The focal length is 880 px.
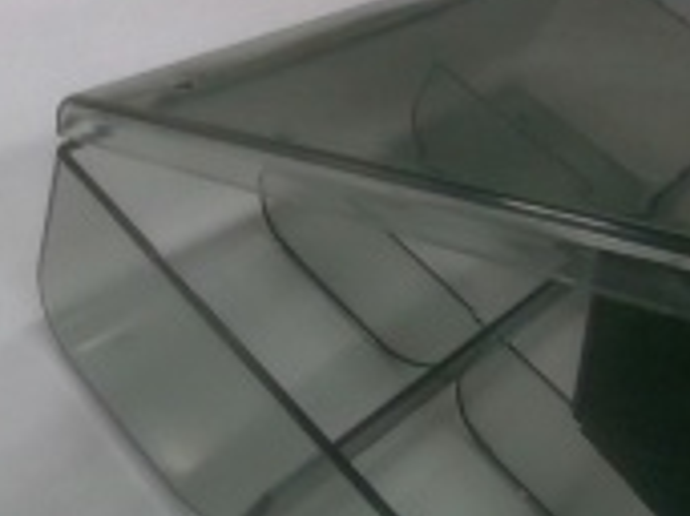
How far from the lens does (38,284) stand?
161 millimetres

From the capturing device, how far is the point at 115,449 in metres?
0.156

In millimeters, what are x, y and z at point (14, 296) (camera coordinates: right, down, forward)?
(-66, 8, 168)

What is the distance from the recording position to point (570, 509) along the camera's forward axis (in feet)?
0.615

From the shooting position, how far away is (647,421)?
0.095 metres

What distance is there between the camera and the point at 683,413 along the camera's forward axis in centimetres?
9.1

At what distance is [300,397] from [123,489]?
0.142ft

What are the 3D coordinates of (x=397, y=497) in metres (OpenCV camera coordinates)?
(0.009, 0.046, 0.173)

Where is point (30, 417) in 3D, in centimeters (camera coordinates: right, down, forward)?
(-5.7, 2.9, 15.3)

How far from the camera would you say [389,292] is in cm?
20.6

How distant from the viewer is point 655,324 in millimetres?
95

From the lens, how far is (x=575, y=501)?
0.189 meters

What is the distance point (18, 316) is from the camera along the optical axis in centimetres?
16.5
